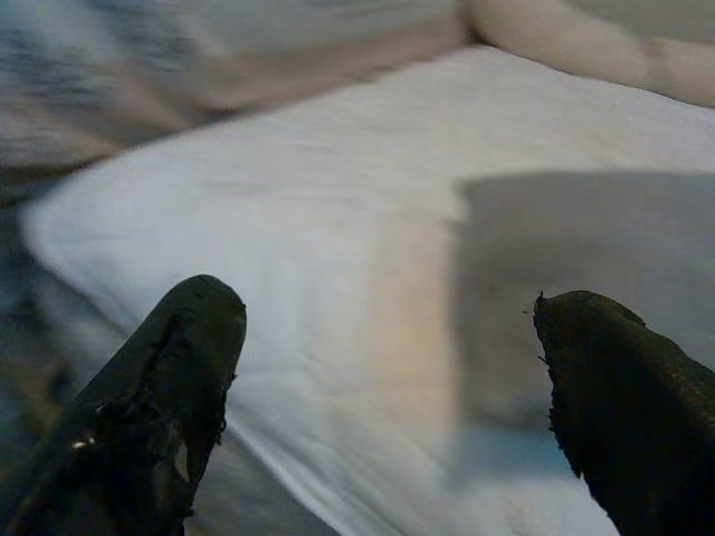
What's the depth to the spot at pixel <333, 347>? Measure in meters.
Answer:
Around 0.318 m.
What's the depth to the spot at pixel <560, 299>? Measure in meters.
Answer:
Around 0.097 m.
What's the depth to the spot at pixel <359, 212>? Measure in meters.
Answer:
Around 0.432 m.
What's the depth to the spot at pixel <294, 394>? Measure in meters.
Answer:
Around 0.303 m.
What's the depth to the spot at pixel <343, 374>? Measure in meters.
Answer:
Around 0.307 m.
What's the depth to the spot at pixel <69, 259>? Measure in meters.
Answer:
Around 0.363 m.
